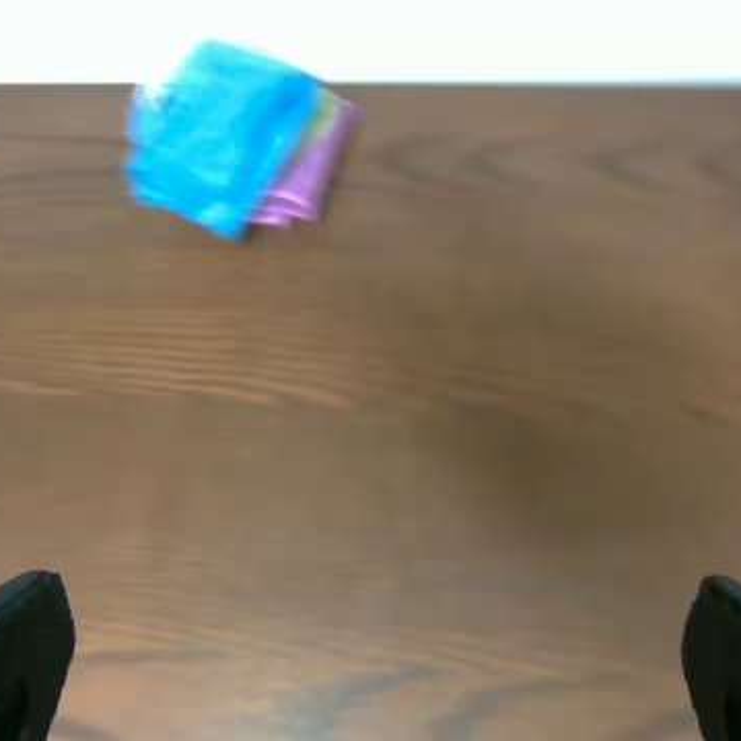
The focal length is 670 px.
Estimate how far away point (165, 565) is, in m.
0.473
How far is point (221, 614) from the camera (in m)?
0.456
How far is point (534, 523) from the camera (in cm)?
46.8
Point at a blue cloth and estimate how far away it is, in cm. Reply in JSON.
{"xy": [217, 134], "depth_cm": 53.2}
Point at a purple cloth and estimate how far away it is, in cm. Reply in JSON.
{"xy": [295, 196], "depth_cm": 56.5}
